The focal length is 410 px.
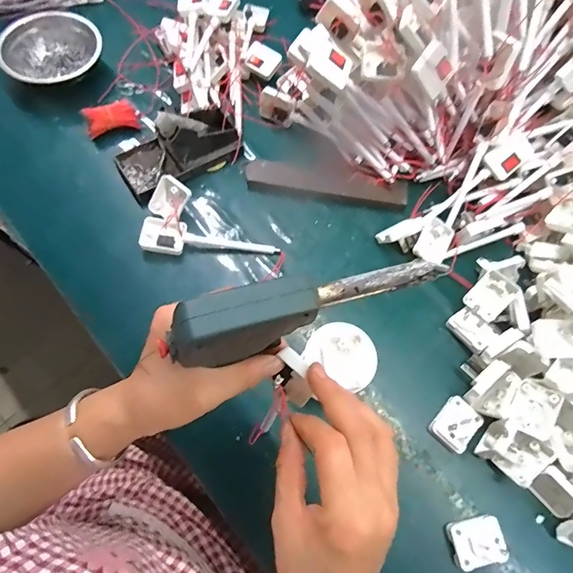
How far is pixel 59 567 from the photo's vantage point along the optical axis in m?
0.243

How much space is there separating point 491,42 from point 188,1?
38.9cm

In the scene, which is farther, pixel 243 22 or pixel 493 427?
pixel 243 22

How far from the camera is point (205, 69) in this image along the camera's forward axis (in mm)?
552

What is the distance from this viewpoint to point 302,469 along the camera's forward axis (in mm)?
262

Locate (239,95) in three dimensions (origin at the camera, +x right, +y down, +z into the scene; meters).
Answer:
(-0.063, -0.257, 0.559)

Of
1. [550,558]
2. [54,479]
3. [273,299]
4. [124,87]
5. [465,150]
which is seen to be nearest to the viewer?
[273,299]

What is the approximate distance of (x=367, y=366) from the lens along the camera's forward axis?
376mm

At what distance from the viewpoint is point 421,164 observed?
530mm

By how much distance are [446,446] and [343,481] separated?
0.775ft

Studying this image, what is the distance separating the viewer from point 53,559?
0.816ft

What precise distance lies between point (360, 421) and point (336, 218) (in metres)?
0.312

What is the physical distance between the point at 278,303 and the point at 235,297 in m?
0.025

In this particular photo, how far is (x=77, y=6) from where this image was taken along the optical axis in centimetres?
61.9

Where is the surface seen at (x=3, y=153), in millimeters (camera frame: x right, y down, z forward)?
(-370, -173, 541)

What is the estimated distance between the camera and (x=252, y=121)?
56.5cm

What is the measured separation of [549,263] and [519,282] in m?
0.038

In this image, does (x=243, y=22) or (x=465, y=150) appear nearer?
(x=465, y=150)

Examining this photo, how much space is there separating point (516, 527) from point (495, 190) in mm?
366

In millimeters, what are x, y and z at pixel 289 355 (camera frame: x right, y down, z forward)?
(2, 49, 292)

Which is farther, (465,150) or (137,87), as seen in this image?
(137,87)

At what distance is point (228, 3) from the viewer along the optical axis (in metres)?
0.561

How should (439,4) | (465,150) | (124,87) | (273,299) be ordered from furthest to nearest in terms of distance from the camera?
(124,87) > (465,150) > (439,4) > (273,299)
